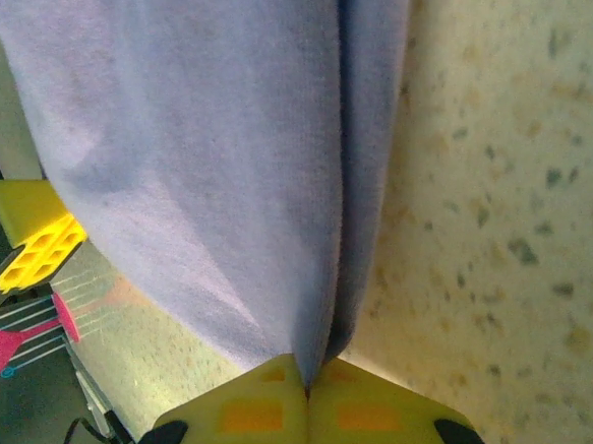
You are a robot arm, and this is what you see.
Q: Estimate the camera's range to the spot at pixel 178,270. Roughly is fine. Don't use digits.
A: Thirteen centimetres
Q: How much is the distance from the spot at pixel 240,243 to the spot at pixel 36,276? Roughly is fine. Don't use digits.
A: Eighteen centimetres
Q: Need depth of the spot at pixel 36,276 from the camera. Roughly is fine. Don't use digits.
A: Twenty-two centimetres
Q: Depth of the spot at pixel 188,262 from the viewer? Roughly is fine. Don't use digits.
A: Twelve centimetres
